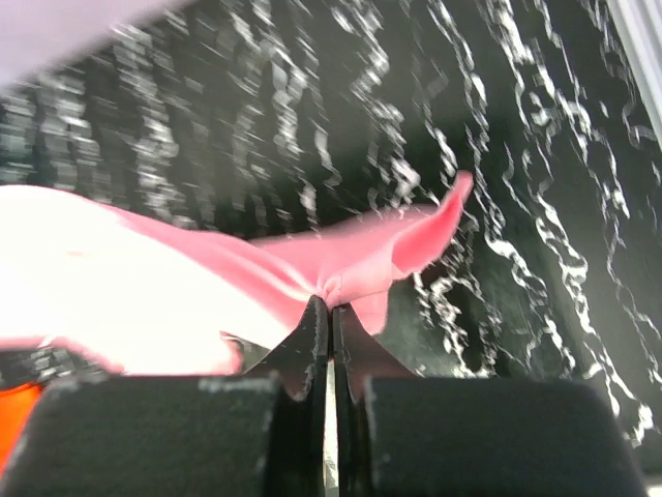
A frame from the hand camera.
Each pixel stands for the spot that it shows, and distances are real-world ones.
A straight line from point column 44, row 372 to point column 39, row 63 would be 0.489 metres long.
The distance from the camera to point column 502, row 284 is 0.456 metres.
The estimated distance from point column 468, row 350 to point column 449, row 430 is 0.466 metres.
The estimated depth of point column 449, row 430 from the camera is 0.032 metres.
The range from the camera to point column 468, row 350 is 0.464 metres.
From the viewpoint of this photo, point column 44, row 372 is 0.635 metres away.
